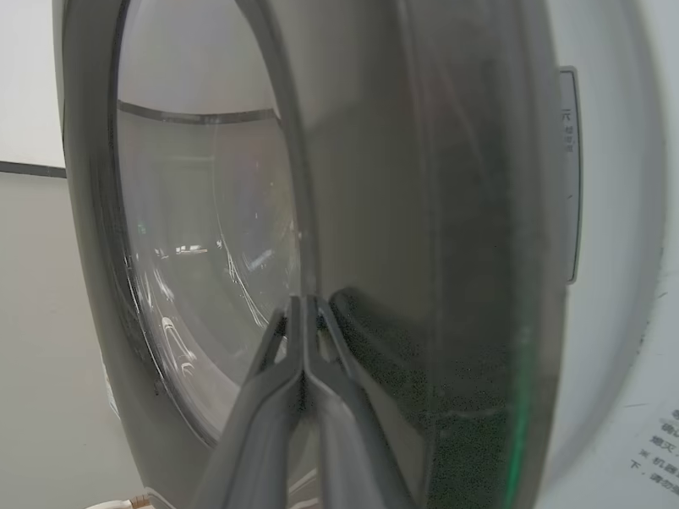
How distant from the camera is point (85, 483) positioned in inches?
21.30

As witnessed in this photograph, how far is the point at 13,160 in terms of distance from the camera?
1049mm

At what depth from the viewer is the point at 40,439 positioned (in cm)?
57.4

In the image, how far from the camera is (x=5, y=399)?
61.2 centimetres

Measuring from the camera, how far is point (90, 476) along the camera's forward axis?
1.806ft

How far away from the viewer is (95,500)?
1.718 feet

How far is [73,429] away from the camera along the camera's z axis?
1.971 ft
